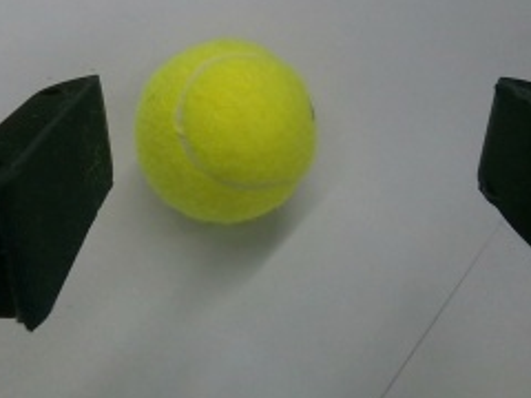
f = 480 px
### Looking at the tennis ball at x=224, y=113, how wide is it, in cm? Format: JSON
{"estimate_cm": 6.1}

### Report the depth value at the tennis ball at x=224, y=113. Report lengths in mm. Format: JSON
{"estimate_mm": 150}

